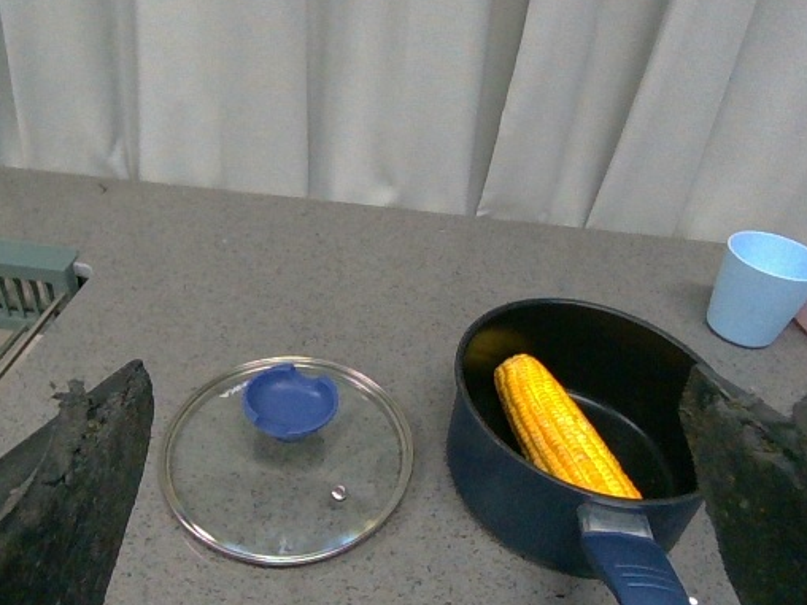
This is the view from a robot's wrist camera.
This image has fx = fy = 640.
The lid at (288, 456) appears at a camera distance of 42.6 cm.
The pot is at a depth of 45.2 cm.
Edge to edge, the lid at (288, 456) spans 16.5 cm.
